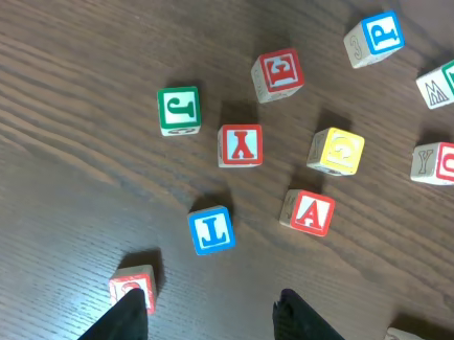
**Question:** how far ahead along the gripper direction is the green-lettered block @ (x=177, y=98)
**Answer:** 18.3 centimeters.

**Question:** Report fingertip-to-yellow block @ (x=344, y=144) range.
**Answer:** 20.8 centimeters.

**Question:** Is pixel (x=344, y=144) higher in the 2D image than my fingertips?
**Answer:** Yes.

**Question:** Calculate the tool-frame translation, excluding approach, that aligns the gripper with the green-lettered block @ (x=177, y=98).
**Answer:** 2.3 centimeters left; 2.1 centimeters up.

